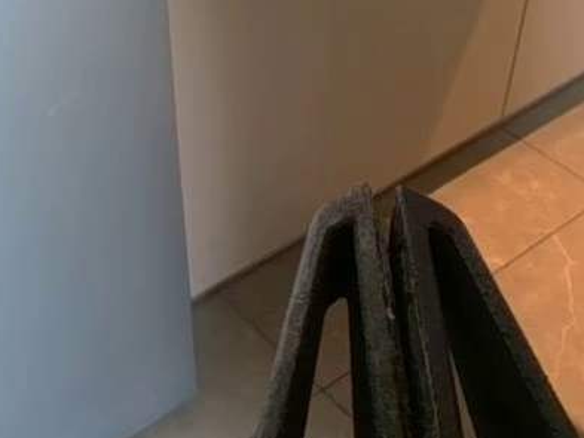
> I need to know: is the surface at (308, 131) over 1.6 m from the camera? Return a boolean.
false
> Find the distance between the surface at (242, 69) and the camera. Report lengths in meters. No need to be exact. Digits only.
1.04
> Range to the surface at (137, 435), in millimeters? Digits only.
1165
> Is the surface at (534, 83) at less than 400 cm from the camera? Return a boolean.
true
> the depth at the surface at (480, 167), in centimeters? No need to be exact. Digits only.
153
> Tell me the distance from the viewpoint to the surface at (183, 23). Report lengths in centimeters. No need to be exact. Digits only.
95
